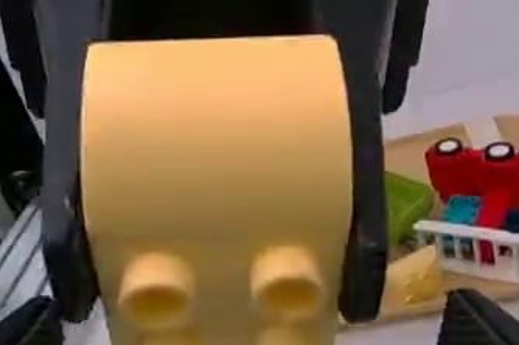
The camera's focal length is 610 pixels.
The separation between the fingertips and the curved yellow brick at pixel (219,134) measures 1.5 in.
